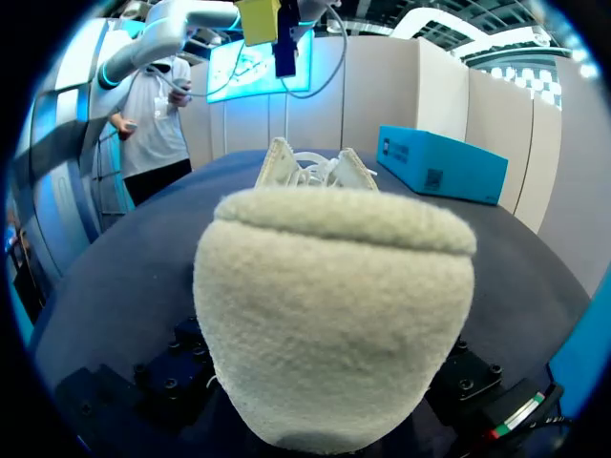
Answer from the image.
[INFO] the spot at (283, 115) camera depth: 5 ft
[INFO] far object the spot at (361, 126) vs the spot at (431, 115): The spot at (361, 126)
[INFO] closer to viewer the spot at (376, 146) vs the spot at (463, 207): The spot at (463, 207)
